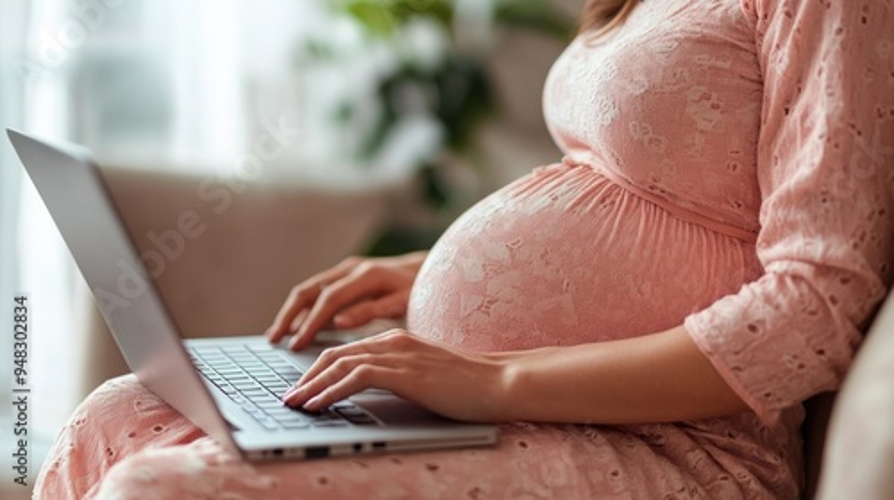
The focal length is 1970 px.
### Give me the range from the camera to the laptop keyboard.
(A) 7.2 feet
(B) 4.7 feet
B

